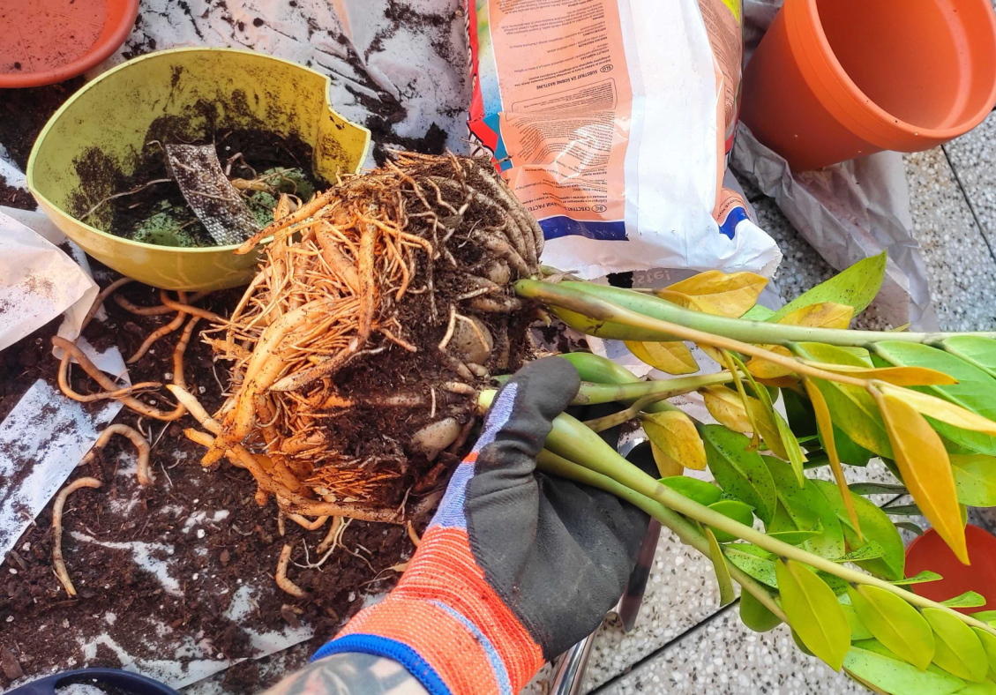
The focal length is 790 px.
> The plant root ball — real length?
0.195 m
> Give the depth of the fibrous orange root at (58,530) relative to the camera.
0.493 m
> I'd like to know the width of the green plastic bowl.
0.194 m
